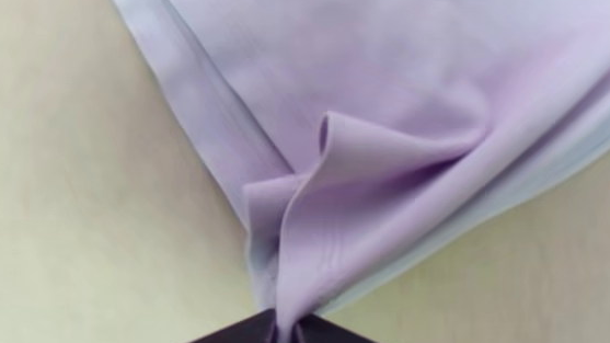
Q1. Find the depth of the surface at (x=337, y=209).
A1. 0.138 meters.

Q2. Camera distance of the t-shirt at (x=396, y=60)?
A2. 0.148 meters.

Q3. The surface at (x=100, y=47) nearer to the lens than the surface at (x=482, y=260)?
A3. Yes.

